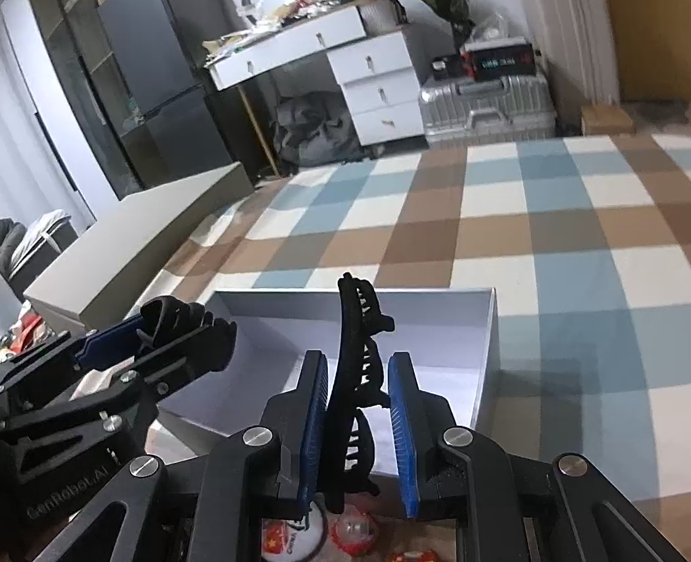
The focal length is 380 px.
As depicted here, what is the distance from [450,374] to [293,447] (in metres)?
0.155

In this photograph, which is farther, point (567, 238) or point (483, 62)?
point (483, 62)

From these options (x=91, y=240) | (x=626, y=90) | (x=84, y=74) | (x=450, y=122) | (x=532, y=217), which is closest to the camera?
(x=532, y=217)

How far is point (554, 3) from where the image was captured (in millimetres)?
922

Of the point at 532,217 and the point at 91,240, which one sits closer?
the point at 532,217

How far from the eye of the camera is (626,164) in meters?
0.315

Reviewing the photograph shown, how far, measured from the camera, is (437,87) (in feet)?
3.880

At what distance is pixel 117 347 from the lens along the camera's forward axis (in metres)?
0.164

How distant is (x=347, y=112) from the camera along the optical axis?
5.770 ft

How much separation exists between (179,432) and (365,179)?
0.381 meters

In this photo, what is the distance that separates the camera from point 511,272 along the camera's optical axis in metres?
0.263

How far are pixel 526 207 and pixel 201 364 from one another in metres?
0.299

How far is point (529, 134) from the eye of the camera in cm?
112.3

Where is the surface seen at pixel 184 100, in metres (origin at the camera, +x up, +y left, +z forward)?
(0.929, 0.853, 1.695)

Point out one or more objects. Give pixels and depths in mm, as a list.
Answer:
- round badge (289,540): 158 mm

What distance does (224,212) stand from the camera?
0.533 metres

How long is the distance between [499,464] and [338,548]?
134 mm

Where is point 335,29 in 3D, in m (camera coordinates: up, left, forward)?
(1.008, 0.048, 1.290)
